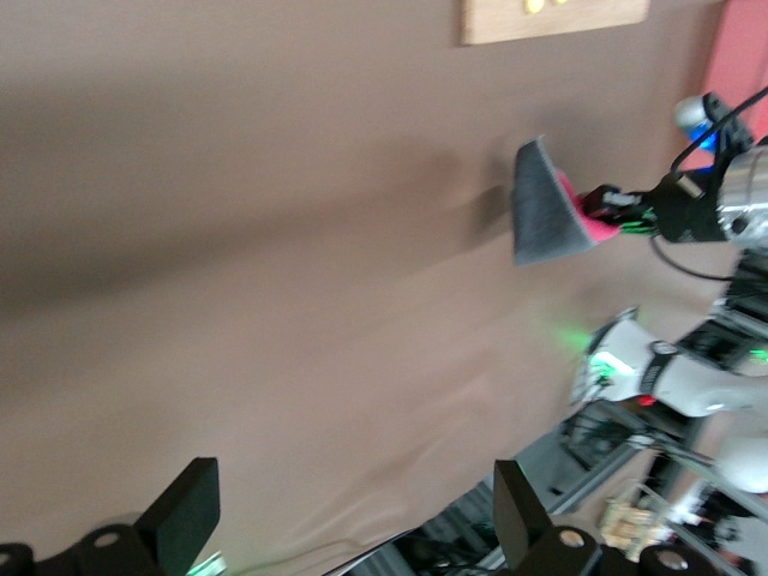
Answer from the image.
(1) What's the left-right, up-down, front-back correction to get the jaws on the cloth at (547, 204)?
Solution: right 19.4cm, up 13.1cm, forward 38.3cm
